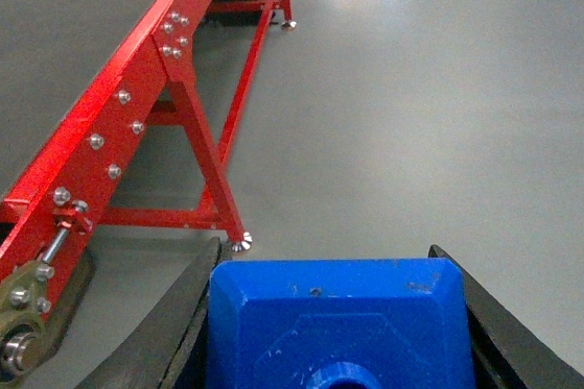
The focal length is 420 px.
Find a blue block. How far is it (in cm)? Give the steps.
Pixel: (313, 323)
Edge pixels: (209, 323), (466, 323)
Size in pixels = 466 - 209 = 257 px
Physical size ≈ 4.2 cm
Distance from the camera = focal length × physical size / size in pixels = 420 × 4.2 / 257 = 6.9 cm
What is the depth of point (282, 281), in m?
0.07
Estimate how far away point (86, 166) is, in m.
0.49
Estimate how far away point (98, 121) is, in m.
0.51
